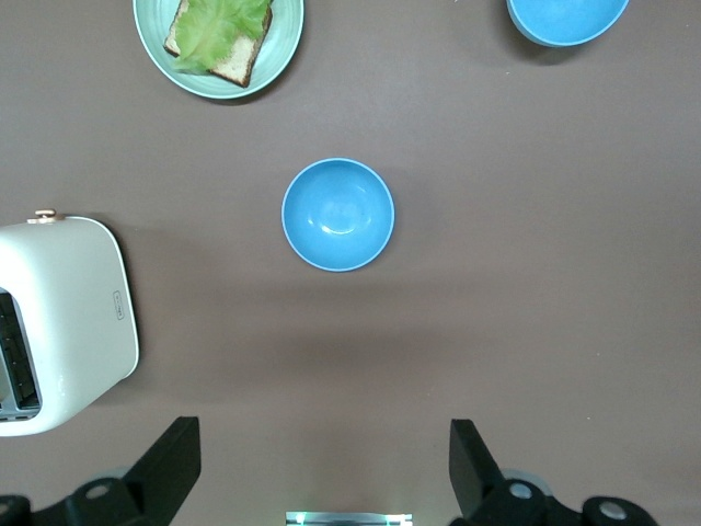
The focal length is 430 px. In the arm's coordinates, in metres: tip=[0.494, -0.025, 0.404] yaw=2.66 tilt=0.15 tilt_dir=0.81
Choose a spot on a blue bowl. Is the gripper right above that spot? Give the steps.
Blue bowl: at (336, 205)
Spot straight below the gripper: (358, 247)
Offset right in the picture: about -0.027 m
Offset up in the picture: about 0.051 m
Picture right, in the arm's axes = (cos(yaw), sin(yaw)) = (cos(2.66), sin(2.66)) = (-0.886, 0.463)
Picture up, in the arm's axes = (-sin(yaw), cos(yaw)) = (-0.463, -0.886)
Move = offset right * picture right + offset up * picture up = -0.027 * (-0.886, 0.463) + 0.051 * (-0.463, -0.886) = (0.000, -0.058) m
Goal = tip + move = (0.494, -0.025) + (0.000, -0.058) = (0.494, -0.083) m
Length of the move = sqrt(0.000^2 + (-0.058)^2) = 0.058 m
Lined up (within 0.02 m)? 0.058 >= 0.02, so no
